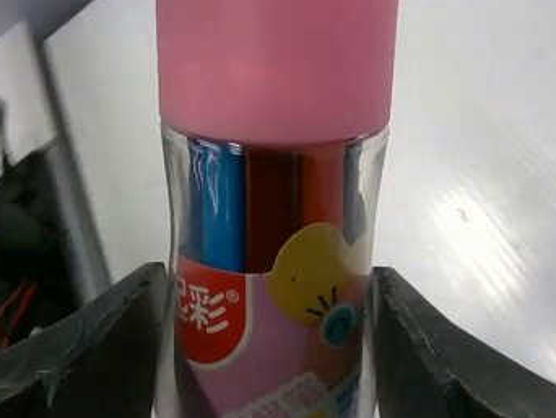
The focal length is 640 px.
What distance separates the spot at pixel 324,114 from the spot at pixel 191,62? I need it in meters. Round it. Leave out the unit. 0.02
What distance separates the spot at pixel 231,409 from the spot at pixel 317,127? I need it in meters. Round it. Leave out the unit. 0.05
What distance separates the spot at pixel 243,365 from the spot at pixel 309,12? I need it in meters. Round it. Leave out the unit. 0.06
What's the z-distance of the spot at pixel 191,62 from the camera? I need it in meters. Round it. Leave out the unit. 0.10
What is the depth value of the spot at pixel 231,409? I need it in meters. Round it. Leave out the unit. 0.11
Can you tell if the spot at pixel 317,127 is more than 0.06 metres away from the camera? Yes
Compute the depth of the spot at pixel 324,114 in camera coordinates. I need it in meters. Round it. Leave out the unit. 0.10
